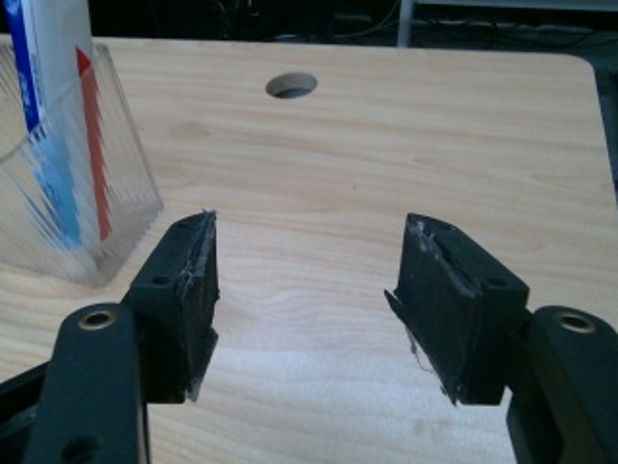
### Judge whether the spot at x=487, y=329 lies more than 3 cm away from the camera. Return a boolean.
true

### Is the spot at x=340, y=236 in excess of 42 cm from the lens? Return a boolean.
false

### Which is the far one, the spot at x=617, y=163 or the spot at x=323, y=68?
spot at x=617, y=163

